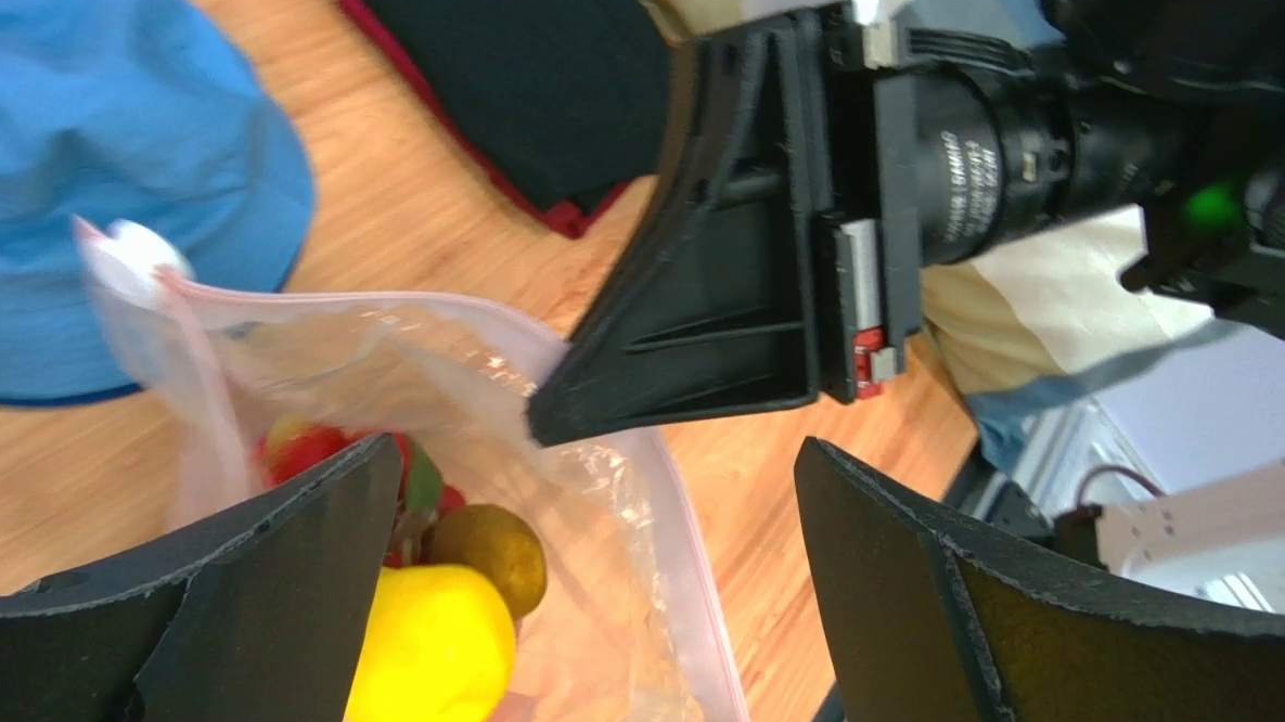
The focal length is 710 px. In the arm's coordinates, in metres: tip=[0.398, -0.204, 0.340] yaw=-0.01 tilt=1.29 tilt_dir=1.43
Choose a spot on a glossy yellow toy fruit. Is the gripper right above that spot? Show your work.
Glossy yellow toy fruit: pixel (434, 671)
Where the gripper would land: (376, 578)
Gap right in the image ≈ -0.001 m
Gap up in the image ≈ -0.046 m
Image right, in the arm's axes = (cos(yaw), sin(yaw)) = (cos(-0.01), sin(-0.01)) = (1.000, -0.010)
Image up, in the arm's axes = (-sin(yaw), cos(yaw)) = (0.010, 1.000)
Move = gap right × image right + gap up × image up = -0.001 × (1.000, -0.010) + (-0.046) × (0.010, 1.000) = (-0.001, -0.046) m
Goal = tip + move = (0.398, -0.204) + (-0.001, -0.046) = (0.397, -0.250) m
Length of the move = √((-0.001)² + (-0.046)²) = 0.046 m
Lined up (within 0.02 m)? 0.046 ≥ 0.02, so no
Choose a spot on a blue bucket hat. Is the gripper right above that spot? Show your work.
Blue bucket hat: pixel (87, 107)
Where the gripper would land: (376, 578)
Gap right in the image ≈ -0.165 m
Gap up in the image ≈ 0.176 m
Image right, in the arm's axes = (cos(yaw), sin(yaw)) = (cos(-0.01), sin(-0.01)) = (1.000, -0.010)
Image up, in the arm's axes = (-sin(yaw), cos(yaw)) = (0.010, 1.000)
Move = gap right × image right + gap up × image up = -0.165 × (1.000, -0.010) + 0.176 × (0.010, 1.000) = (-0.163, 0.178) m
Goal = tip + move = (0.398, -0.204) + (-0.163, 0.178) = (0.235, -0.026) m
Length of the move = √((-0.163)² + 0.178²) = 0.241 m
Lined up (within 0.02 m)? 0.241 ≥ 0.02, so no
